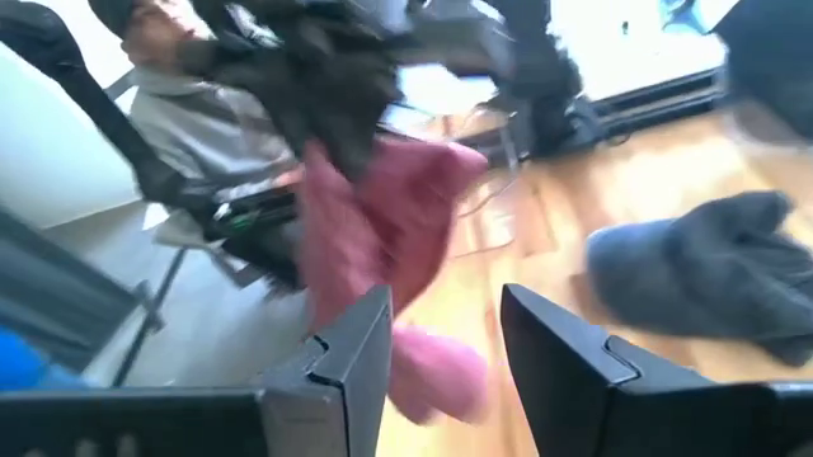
Where does the hat at [701, 274] sit, left or right, with respect to the gripper?
Answer:
Right.
From the camera, how far is the hat at [701, 274]? Roughly is fine.
Answer:
0.37 m.
